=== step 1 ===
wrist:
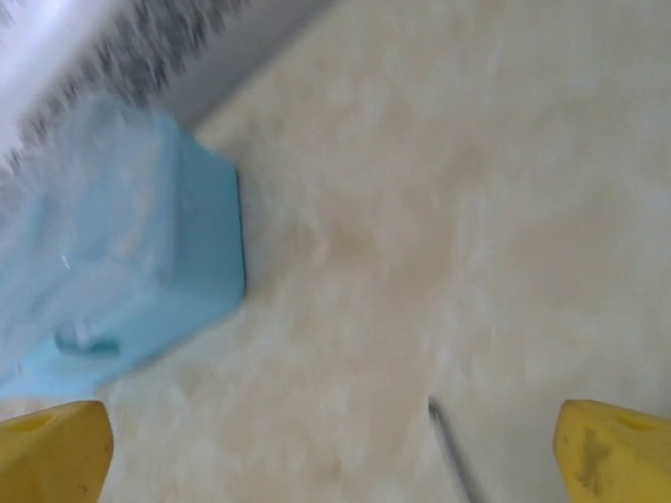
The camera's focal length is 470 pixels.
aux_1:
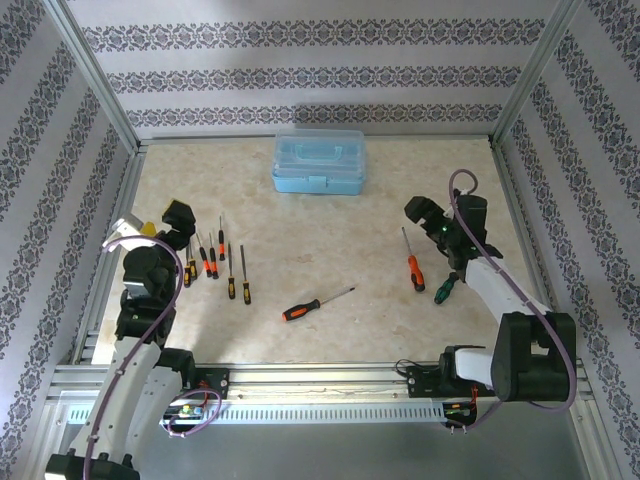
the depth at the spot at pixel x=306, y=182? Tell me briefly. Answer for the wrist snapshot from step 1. I'd say 34.5 centimetres.
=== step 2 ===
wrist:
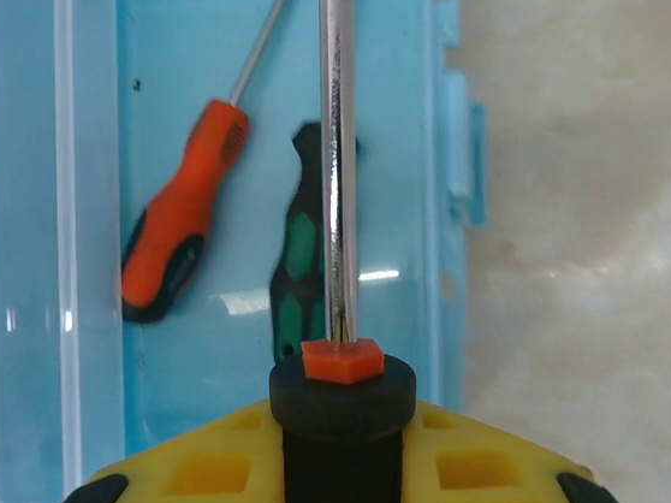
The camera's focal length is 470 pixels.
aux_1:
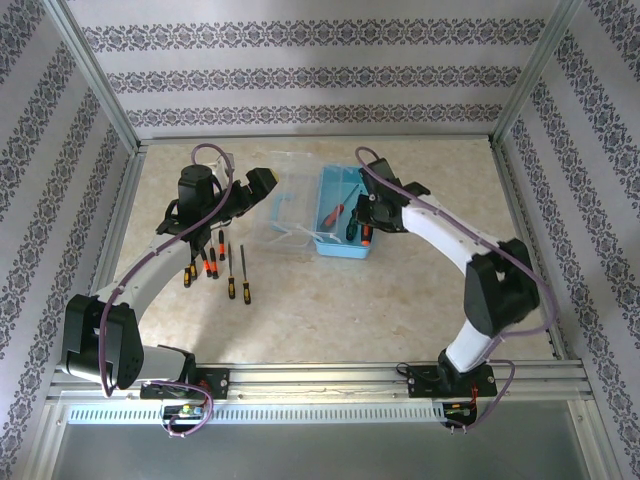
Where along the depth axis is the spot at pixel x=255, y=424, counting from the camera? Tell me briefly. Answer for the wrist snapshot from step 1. Around 29.9 centimetres.
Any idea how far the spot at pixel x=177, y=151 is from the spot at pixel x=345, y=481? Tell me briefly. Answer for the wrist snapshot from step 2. 18.4 centimetres
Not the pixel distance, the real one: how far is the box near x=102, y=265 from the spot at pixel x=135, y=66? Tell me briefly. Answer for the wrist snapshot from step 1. Around 25.7 centimetres.
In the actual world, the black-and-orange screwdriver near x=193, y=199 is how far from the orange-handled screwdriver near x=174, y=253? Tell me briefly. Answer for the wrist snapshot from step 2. About 2.4 centimetres, straight-line.
